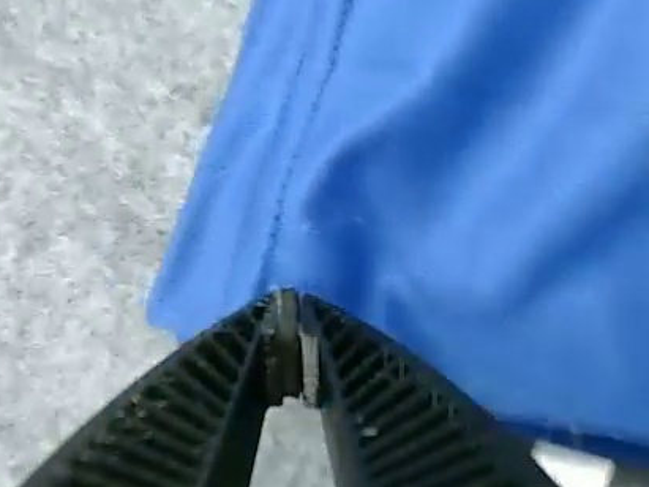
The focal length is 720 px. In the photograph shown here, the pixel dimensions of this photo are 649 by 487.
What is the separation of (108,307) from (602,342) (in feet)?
0.302

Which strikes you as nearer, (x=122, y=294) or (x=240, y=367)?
(x=240, y=367)

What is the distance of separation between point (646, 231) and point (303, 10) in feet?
0.237

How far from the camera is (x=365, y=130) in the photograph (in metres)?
0.124

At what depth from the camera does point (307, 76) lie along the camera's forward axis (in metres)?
0.129

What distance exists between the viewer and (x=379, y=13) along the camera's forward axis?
0.417 ft

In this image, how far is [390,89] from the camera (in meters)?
0.124

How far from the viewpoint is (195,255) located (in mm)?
134

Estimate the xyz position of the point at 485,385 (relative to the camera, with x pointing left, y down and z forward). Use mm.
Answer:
(-28, 25, 128)

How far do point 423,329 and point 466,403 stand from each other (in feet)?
0.099

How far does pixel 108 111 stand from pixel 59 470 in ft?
0.259

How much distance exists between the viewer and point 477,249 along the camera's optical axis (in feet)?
0.411

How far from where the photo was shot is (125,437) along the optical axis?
0.093 m

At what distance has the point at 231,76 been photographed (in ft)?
0.460

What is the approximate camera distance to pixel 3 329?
145mm

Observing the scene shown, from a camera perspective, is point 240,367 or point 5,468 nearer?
point 240,367

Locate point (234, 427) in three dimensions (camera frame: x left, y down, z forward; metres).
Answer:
(0.012, 0.025, 0.101)

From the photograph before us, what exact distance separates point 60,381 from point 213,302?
0.124ft

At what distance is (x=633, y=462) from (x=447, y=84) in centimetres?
7.4

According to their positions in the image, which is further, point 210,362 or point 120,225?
point 120,225

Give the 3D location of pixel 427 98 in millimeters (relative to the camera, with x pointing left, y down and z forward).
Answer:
(-18, -25, 123)
